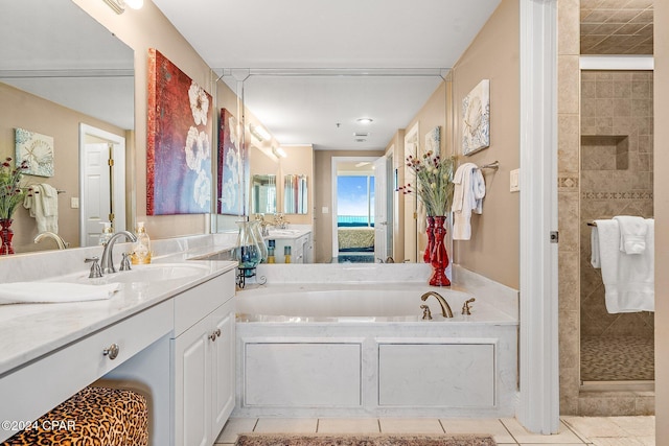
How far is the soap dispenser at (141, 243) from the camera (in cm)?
194.6
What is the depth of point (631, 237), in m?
2.488
